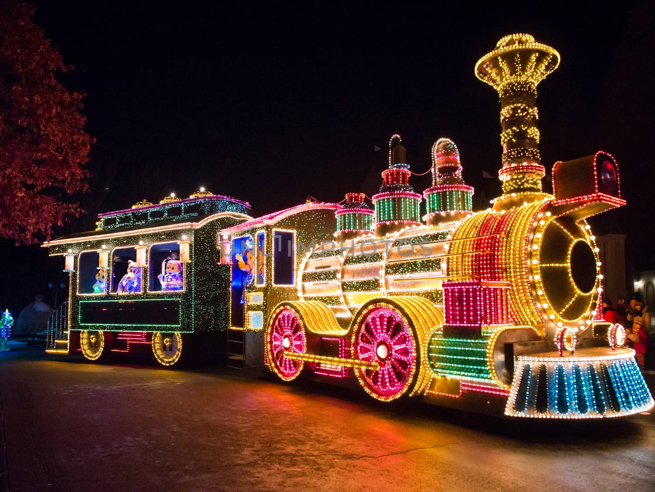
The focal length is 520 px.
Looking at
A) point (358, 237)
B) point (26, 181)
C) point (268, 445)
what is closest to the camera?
point (268, 445)

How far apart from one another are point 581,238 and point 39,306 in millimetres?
20763

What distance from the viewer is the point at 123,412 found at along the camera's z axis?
5.87m

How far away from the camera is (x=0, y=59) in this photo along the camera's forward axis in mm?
8534

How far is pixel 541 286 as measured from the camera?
198 inches

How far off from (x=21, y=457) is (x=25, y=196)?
6402 millimetres

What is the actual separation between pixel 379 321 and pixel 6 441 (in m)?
3.93

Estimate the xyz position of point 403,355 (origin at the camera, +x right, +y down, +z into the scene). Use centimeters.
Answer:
(85, 122, 580)

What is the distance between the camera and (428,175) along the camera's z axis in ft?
79.4

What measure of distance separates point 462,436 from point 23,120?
856cm

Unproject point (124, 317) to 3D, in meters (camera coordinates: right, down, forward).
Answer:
(-4.11, 1.45, 10.55)

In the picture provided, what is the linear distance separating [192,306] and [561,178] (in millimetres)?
6751

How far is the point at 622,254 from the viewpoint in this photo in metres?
21.6

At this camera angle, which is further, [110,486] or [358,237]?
[358,237]

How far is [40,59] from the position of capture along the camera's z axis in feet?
28.9

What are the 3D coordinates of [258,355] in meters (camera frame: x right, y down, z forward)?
(-1.20, 1.89, 8.99)

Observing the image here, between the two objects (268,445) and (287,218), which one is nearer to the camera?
(268,445)

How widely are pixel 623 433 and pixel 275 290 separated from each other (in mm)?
5025

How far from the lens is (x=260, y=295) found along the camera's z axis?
832 cm

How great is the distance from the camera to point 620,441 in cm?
457

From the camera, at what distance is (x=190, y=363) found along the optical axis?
9.73 metres

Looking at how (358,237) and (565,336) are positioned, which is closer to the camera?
(565,336)

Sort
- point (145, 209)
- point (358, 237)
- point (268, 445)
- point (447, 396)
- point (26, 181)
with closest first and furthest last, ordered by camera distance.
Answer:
point (268, 445) → point (447, 396) → point (358, 237) → point (26, 181) → point (145, 209)
